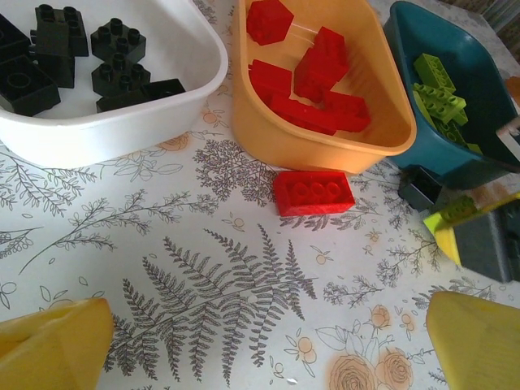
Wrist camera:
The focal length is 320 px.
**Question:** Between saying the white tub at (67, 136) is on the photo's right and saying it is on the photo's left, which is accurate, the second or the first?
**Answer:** the second

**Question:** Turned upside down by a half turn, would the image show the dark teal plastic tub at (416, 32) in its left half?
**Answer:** yes

